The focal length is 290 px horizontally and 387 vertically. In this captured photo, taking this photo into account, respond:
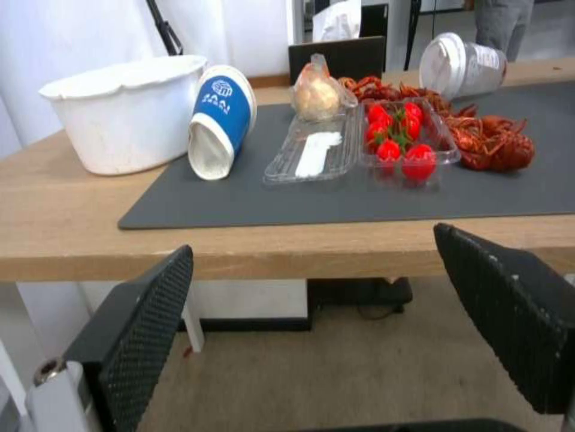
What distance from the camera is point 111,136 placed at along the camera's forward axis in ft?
1.293

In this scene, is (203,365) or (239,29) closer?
(239,29)

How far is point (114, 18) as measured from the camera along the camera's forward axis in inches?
32.73

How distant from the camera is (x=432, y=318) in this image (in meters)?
1.141

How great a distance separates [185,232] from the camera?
0.300 meters

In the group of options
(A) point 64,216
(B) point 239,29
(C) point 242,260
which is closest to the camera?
(C) point 242,260

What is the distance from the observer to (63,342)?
0.996 m

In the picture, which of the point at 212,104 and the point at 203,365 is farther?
the point at 203,365

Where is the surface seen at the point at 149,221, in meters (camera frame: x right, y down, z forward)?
(-0.150, 0.002, 0.319)

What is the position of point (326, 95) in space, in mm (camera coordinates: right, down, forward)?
(65, -152, 481)

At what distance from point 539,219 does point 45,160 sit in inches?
28.22

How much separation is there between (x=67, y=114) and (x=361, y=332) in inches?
40.51

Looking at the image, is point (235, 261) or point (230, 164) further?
point (230, 164)

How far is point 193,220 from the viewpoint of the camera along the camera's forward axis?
1.018ft

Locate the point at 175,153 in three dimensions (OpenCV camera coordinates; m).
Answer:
(-0.169, -0.074, 0.442)

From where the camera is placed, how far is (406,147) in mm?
361

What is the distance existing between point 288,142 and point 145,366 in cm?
37.0

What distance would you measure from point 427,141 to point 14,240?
19.58 inches

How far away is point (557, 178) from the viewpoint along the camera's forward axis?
0.294m

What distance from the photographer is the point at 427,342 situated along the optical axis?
42.04 inches

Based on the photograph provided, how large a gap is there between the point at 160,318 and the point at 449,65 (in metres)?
0.514

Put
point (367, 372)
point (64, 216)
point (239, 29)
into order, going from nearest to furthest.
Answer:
1. point (64, 216)
2. point (239, 29)
3. point (367, 372)

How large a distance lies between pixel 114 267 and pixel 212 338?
0.934 metres
